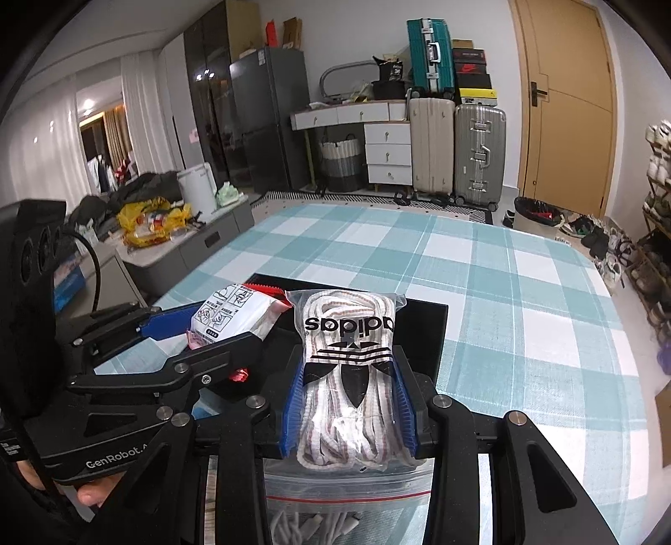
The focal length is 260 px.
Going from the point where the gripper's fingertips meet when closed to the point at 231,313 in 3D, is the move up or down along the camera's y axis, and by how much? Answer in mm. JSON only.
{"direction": "up", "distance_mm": 23}

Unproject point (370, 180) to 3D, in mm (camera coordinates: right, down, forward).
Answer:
(177, -850, 1869)

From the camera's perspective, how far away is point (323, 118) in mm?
1659

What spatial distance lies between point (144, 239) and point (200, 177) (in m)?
0.341

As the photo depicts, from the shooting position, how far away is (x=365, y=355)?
0.359 ft

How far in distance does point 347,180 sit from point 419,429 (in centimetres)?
209.0

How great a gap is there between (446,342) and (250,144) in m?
2.521

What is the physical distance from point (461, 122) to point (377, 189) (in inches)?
34.03

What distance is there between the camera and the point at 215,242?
3.082ft

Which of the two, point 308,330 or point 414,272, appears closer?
point 308,330

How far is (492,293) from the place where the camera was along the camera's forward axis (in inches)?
11.43

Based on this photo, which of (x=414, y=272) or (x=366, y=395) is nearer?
(x=366, y=395)

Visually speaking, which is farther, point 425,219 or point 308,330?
point 425,219

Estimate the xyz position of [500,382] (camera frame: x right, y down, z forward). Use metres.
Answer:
(0.140, 0.084, 0.195)

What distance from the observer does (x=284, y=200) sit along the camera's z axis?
206.0 cm

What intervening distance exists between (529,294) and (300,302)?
30.1 centimetres

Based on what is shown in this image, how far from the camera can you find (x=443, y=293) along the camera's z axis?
299mm

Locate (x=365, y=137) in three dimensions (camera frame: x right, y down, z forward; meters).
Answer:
(0.130, -1.125, 1.651)

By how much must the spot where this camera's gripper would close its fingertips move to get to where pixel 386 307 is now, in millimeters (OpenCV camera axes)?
(18, -28, 0)

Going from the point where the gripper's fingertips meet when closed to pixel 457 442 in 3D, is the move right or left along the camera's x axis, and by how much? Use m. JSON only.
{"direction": "right", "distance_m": 0.029}

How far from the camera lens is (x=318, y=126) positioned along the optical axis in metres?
1.722

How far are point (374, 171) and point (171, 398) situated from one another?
198.8 cm

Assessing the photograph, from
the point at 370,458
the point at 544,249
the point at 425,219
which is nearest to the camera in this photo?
the point at 370,458

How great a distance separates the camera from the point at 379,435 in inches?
3.34

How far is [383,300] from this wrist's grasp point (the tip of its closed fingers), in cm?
3.6

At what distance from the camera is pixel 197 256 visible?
2.837 feet

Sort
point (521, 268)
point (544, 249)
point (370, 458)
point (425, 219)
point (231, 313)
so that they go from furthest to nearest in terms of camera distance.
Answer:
point (425, 219) > point (544, 249) > point (521, 268) > point (231, 313) > point (370, 458)
